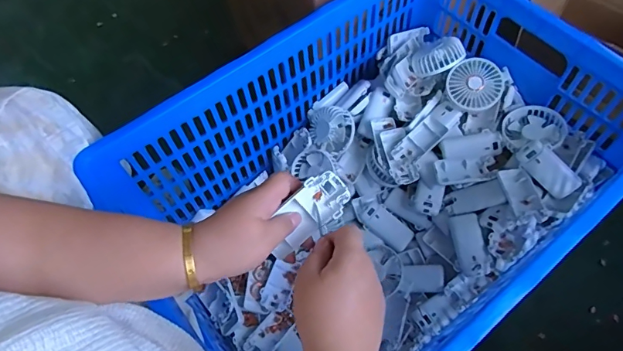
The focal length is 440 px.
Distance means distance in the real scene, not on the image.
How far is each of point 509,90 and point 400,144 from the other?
0.615ft

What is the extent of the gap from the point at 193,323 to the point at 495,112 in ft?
1.78

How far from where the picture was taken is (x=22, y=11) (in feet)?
4.05

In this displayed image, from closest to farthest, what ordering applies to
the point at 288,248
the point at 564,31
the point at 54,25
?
the point at 288,248
the point at 564,31
the point at 54,25

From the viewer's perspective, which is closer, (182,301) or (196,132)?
(182,301)

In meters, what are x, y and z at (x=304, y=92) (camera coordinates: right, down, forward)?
(-0.011, -0.140, 0.746)

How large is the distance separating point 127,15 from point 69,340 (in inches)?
45.94

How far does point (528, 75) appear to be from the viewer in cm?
69.2

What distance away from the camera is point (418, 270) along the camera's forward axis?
70.1 cm

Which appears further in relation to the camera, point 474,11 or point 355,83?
point 355,83

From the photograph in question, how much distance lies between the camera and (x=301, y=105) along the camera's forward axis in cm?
76.9

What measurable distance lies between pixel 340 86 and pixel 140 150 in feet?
1.22

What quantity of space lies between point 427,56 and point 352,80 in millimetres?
141

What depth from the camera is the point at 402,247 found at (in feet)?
2.36

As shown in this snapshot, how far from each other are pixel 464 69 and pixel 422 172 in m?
0.18

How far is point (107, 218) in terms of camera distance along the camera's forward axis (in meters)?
0.38

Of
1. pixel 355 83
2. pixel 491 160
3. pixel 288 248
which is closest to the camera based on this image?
pixel 288 248

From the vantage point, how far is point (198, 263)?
1.211 ft

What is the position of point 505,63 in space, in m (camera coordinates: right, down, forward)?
(0.308, -0.178, 0.703)

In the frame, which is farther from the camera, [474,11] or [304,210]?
[474,11]

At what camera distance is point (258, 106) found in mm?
698

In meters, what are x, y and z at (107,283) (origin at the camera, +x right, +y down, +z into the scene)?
(-0.164, 0.087, 0.356)

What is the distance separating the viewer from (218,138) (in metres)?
0.69
